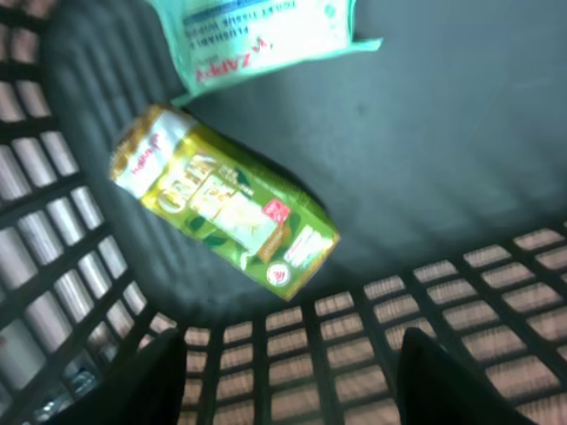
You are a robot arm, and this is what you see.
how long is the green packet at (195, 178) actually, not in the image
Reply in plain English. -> The longest side of the green packet at (195, 178) is approximately 5.4 inches.
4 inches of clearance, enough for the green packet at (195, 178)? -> Yes.
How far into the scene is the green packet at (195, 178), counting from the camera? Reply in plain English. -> From where the picture was taken, the green packet at (195, 178) is about 8.7 inches away.
